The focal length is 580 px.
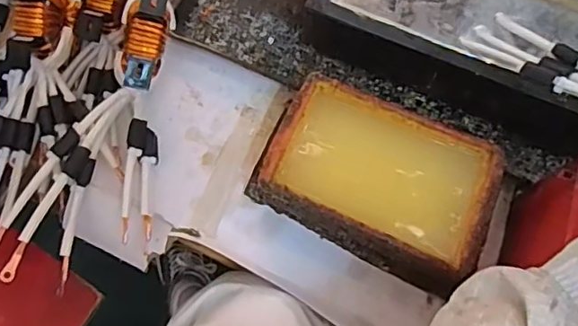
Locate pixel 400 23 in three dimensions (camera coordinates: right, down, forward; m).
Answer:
(0.111, -0.141, 0.579)

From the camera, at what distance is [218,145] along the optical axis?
0.603 metres

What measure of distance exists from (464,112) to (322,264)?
0.751 ft

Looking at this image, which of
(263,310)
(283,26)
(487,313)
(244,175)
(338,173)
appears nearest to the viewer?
(487,313)

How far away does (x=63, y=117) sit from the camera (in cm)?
57.9

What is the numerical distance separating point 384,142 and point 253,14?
0.760ft

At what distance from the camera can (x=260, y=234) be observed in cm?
57.2

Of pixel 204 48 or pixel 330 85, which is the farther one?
pixel 204 48

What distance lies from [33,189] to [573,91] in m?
0.493

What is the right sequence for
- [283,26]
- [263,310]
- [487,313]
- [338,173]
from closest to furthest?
1. [487,313]
2. [263,310]
3. [338,173]
4. [283,26]

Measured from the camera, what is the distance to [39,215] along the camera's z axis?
542 millimetres

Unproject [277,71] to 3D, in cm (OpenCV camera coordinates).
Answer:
(-1.4, -10.2, 63.4)

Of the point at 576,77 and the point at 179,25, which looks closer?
the point at 576,77

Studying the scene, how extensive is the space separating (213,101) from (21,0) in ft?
0.726

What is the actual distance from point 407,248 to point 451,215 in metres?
0.054

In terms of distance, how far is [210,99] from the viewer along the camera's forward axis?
0.620m

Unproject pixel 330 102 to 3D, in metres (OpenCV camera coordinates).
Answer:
(0.039, -0.059, 0.560)

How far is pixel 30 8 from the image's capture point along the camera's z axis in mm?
548

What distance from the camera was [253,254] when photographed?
1.849 feet

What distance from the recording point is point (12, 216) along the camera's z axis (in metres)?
0.540

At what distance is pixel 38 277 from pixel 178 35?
30.0cm

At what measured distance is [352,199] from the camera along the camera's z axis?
0.534m

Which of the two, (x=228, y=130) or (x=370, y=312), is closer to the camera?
(x=370, y=312)
